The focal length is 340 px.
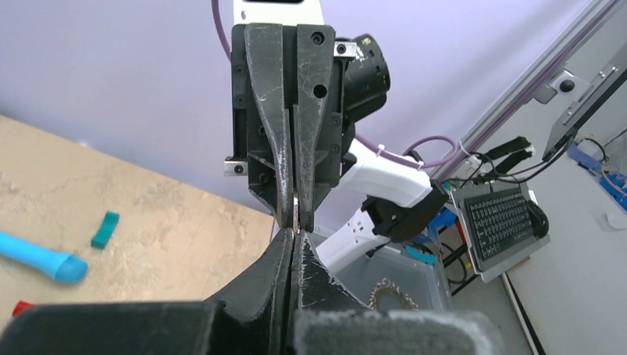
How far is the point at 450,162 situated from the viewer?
778 mm

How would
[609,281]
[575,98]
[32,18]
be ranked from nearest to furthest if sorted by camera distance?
[575,98] → [32,18] → [609,281]

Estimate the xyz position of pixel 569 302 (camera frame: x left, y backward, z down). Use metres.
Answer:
(-1.726, -2.236, 0.839)

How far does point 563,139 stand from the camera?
541 mm

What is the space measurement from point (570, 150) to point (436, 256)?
2201mm

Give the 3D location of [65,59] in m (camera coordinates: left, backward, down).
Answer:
(0.528, -0.707, -0.252)

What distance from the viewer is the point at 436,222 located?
4.062 feet

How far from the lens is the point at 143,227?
734mm

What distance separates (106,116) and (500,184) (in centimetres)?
96.8

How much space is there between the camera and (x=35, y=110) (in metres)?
0.789

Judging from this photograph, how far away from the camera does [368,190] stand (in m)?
0.446

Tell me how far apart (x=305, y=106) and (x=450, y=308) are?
0.999 m

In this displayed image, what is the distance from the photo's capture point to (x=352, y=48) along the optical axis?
21.7 centimetres

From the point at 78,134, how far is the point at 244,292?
947mm

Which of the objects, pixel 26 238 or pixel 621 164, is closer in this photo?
pixel 26 238

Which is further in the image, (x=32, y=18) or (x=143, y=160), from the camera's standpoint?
(x=143, y=160)

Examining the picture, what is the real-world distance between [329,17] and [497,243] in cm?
58.5

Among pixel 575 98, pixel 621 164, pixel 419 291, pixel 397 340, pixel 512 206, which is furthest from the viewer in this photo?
pixel 621 164

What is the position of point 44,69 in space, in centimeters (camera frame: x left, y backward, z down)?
(58.9, -72.5, -23.6)

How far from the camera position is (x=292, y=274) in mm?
94

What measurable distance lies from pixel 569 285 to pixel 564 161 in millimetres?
950

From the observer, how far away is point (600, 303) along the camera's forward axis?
2.067 m

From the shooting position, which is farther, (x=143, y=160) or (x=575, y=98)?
(x=143, y=160)
